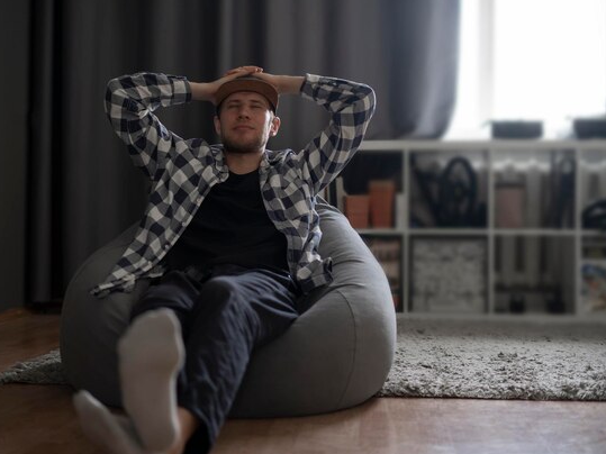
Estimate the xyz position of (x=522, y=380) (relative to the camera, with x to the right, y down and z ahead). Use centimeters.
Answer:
(61, 43, 210)

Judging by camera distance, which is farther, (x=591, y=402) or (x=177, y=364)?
(x=591, y=402)

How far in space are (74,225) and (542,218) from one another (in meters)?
2.33

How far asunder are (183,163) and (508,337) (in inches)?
60.6

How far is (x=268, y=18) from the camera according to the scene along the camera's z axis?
12.2ft

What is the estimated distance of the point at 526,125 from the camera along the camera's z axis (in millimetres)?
3537

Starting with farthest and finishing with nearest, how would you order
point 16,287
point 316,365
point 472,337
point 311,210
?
point 16,287
point 472,337
point 311,210
point 316,365

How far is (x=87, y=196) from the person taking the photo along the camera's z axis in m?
3.77

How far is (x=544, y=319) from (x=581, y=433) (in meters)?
1.94

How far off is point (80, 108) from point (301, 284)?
7.15 ft

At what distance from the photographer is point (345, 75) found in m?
3.74

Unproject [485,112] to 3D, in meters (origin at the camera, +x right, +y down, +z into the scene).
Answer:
(0.95, -0.59, 3.91)

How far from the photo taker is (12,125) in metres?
3.47

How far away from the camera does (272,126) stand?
2.32 m

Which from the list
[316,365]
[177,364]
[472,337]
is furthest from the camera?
[472,337]

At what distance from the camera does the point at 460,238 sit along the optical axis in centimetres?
364

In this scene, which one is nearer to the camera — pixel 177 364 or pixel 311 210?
pixel 177 364

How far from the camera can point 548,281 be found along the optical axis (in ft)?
12.4

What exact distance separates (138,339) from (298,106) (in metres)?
2.72

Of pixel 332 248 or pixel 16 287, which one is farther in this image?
pixel 16 287

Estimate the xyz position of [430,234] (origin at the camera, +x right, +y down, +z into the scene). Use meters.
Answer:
(0.62, 0.04, 3.66)

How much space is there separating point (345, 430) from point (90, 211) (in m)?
2.50

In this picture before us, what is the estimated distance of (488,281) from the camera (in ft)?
11.6
